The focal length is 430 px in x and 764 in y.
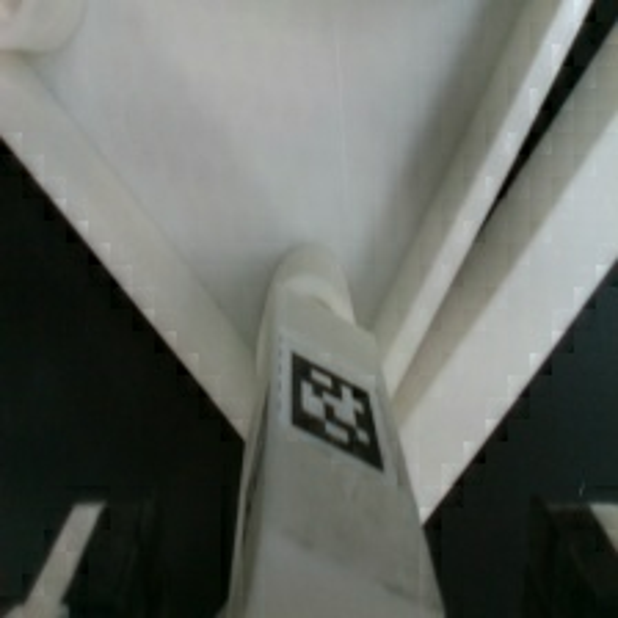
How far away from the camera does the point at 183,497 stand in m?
0.18

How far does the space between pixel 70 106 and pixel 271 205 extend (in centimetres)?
7.2

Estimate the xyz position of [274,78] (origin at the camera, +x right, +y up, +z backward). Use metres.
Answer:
(-0.013, 0.044, -0.150)

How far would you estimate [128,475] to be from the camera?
0.18m

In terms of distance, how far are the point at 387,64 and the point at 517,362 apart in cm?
6.9

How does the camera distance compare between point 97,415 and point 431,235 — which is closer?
point 431,235

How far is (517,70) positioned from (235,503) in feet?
0.45

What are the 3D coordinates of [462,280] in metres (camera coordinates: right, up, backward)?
(0.047, 0.004, -0.138)

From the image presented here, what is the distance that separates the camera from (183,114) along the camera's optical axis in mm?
152

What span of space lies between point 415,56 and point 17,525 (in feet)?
0.62

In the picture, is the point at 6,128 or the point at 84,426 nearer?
the point at 6,128

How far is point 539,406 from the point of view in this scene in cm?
17.0

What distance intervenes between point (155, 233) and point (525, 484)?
0.501 feet

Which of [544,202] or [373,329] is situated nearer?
[544,202]

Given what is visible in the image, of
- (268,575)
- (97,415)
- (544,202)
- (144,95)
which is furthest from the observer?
(97,415)

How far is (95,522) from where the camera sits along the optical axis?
0.255 ft

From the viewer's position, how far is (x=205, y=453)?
0.17 meters

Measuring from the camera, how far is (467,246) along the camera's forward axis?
5.18 inches

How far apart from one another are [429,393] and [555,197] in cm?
4.9

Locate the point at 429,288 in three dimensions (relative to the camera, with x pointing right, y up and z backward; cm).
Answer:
(3.6, 0.3, -13.5)

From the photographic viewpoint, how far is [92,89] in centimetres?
15.1

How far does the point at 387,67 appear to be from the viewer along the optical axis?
148mm

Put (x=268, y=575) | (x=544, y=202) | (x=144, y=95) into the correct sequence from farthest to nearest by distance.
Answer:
(x=144, y=95) → (x=544, y=202) → (x=268, y=575)
